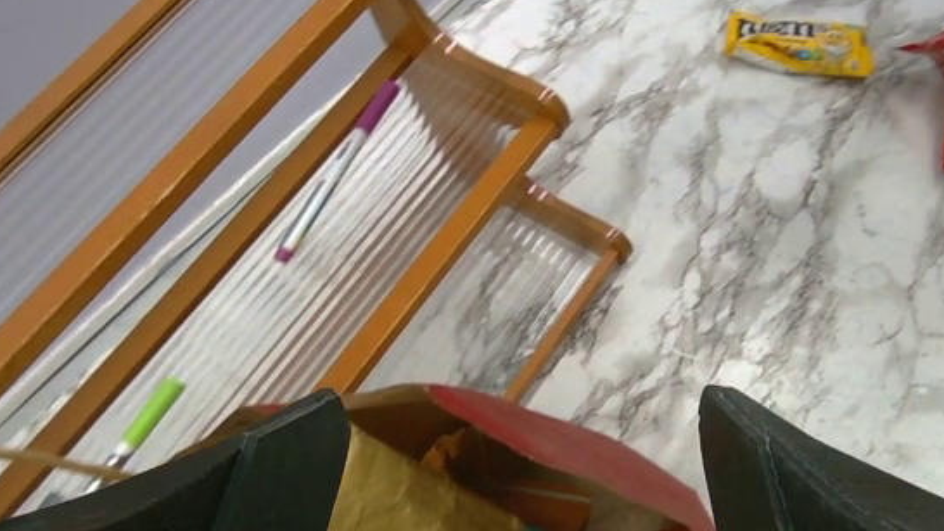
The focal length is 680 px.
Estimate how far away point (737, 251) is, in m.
0.545
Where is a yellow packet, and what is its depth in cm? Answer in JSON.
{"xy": [822, 49], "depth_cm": 58.5}
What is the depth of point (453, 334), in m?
0.552
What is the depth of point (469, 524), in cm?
32.4
